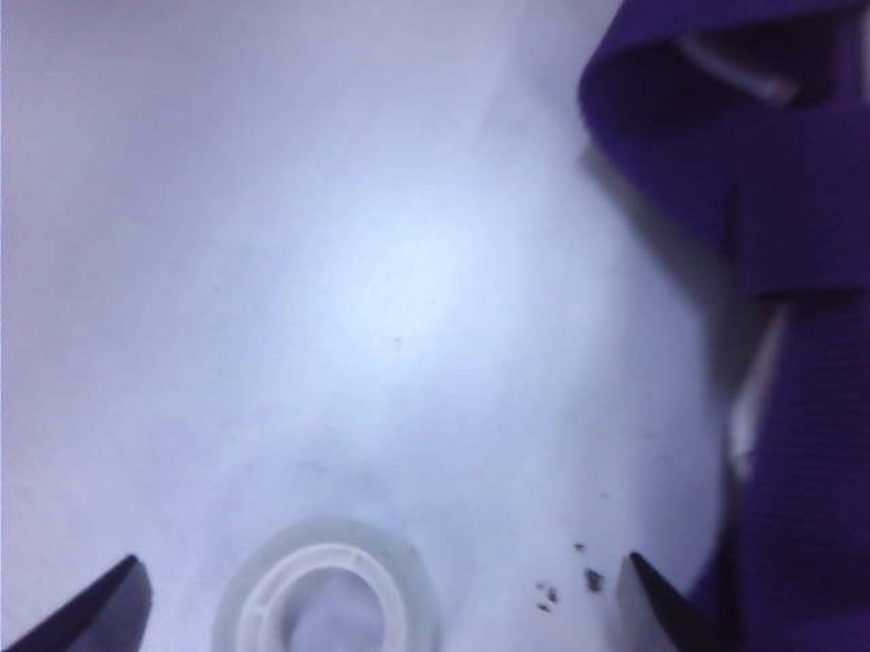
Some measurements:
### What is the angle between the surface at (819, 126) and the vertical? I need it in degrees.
50°

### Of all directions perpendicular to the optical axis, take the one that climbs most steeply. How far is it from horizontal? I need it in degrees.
16°

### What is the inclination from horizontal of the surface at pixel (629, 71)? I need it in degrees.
60°

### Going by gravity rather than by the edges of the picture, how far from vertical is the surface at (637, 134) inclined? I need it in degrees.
46°

